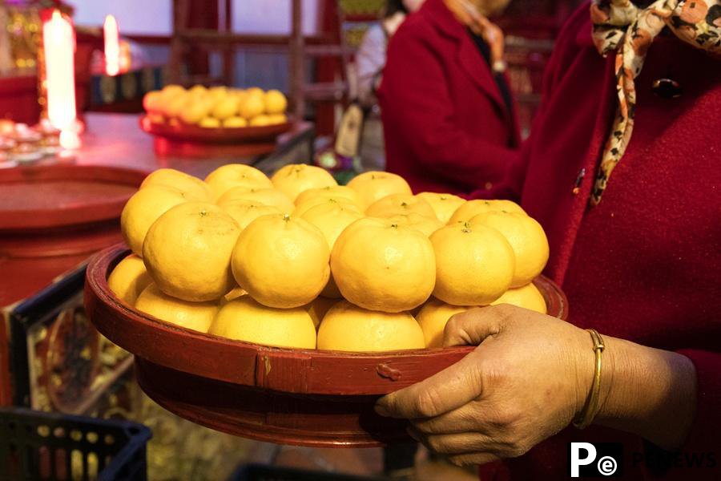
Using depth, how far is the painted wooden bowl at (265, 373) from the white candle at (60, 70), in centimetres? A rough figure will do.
approx. 127 centimetres

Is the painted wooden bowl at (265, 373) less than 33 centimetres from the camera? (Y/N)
N

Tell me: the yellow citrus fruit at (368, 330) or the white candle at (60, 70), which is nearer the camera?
the yellow citrus fruit

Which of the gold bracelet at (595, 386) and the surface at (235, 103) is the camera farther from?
the surface at (235, 103)

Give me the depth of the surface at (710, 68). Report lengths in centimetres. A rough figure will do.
approx. 83 centimetres

